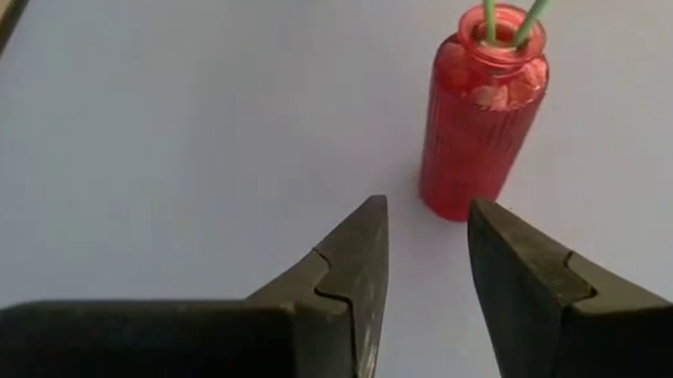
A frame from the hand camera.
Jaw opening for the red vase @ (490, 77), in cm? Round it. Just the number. 5
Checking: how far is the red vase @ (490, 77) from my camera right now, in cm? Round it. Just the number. 17
